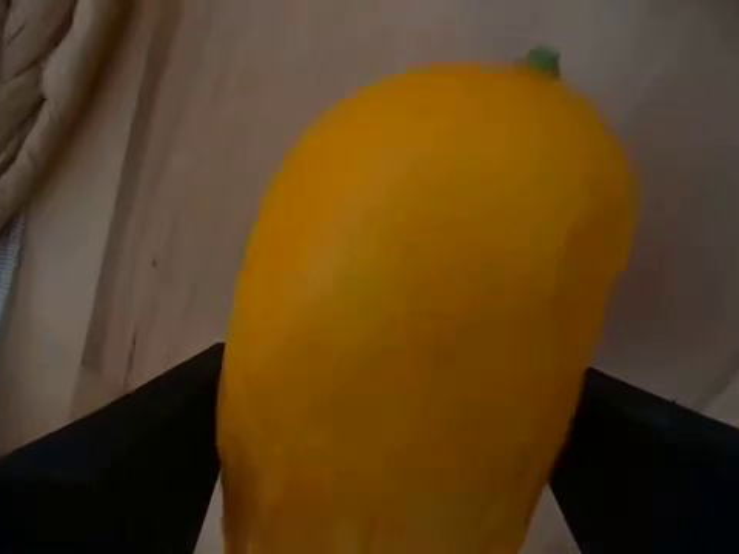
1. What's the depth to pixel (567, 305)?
approximately 6.7 cm
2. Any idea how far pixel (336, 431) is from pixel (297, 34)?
approximately 7.5 cm
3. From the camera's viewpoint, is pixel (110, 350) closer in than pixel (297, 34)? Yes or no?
no
